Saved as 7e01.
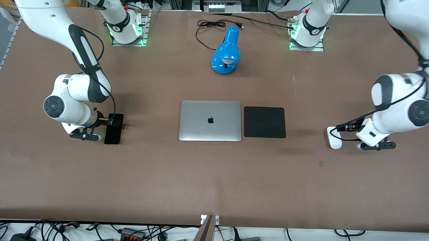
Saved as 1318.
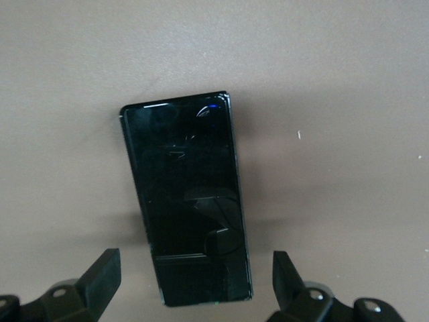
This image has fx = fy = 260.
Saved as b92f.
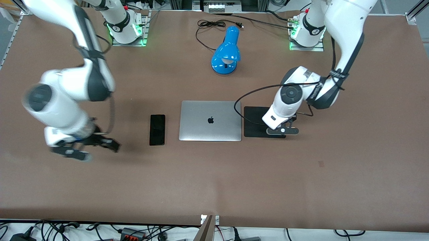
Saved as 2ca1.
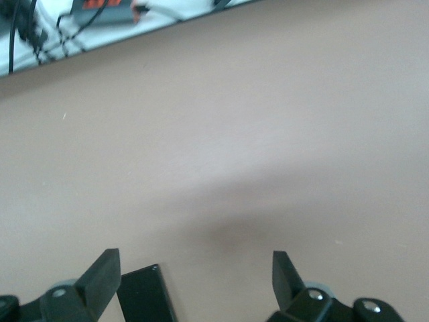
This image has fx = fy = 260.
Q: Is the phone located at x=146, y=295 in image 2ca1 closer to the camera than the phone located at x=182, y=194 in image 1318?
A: No
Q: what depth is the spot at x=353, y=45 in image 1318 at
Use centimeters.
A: 16.2
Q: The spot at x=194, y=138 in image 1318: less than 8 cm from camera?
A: No
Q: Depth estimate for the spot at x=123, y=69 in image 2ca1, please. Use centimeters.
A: 40.2
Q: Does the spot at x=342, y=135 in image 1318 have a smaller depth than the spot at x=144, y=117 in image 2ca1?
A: Yes
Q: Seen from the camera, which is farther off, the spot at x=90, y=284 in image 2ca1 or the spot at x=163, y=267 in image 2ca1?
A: spot at x=163, y=267 in image 2ca1
